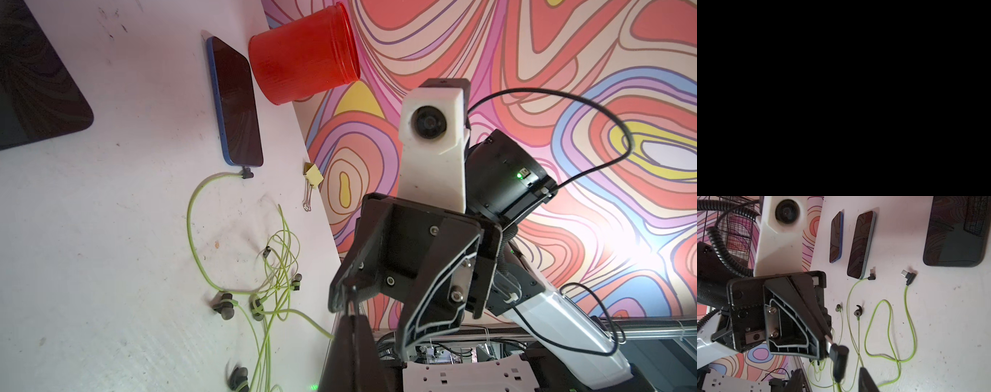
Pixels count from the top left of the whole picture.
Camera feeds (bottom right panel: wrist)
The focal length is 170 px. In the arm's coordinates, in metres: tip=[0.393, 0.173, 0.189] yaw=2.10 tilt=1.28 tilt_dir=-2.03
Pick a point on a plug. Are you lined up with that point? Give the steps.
Plug: pixel (838, 358)
Going straight down, the gripper lands at: (989, 377)
Gap right in the image ≈ -0.003 m
Gap up in the image ≈ 0.010 m
Image right, in the arm's axes = (cos(yaw), sin(yaw)) = (cos(2.10), sin(2.10)) = (-0.505, 0.863)
Image up, in the arm's axes = (-sin(yaw), cos(yaw)) = (-0.863, -0.505)
Move = gap right × image right + gap up × image up = -0.003 × (-0.505, 0.863) + 0.010 × (-0.863, -0.505) = (-0.007, -0.008) m
New position = tip + move = (0.393, 0.173) + (-0.007, -0.008) = (0.386, 0.165) m
Distance to move = √((-0.007)² + (-0.008)²) = 0.011 m
Lined up (within 0.02 m)? 0.011 < 0.02, so yes
